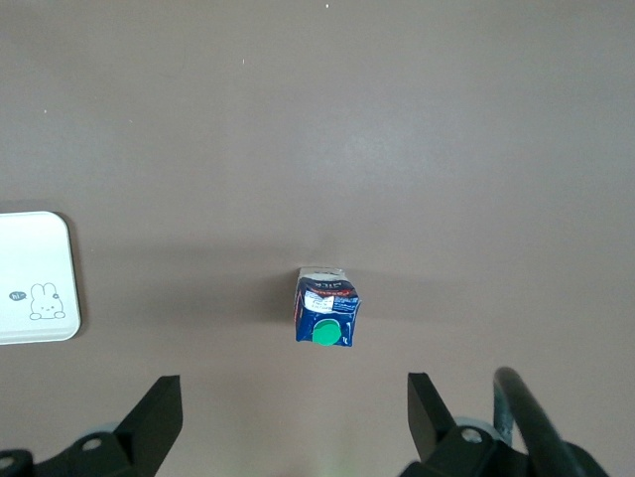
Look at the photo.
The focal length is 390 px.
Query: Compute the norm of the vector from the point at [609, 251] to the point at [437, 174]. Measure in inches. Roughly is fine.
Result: 13 inches
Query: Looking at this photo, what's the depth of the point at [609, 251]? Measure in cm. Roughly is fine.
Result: 66 centimeters
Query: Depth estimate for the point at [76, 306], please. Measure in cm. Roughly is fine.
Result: 65 centimeters
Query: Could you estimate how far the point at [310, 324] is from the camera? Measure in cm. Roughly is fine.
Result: 46 centimeters
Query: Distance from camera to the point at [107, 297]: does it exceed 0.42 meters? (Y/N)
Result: Y
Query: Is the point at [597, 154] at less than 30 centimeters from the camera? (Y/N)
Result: N
